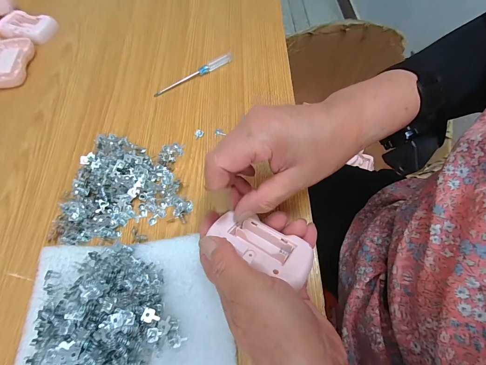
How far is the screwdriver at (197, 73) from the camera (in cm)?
36.7
